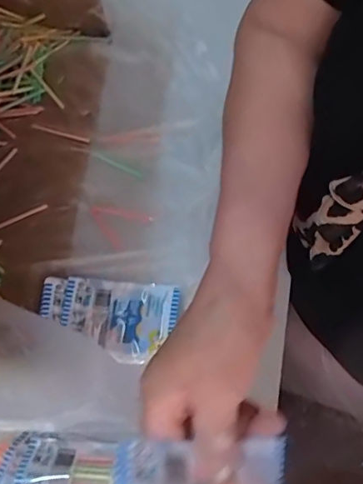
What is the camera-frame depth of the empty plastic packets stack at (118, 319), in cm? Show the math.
Opposite edges: (39, 310), (176, 322)
Actual span across the view ~ 12.4 cm
Span in pixels = sqrt((176 - 39)**2 + (322 - 310)**2) = 138 px
Focal length ~ 470 px
Distance from the camera = focal length * actual span / span in pixels = 470 * 12.4 / 138 = 42.2 cm
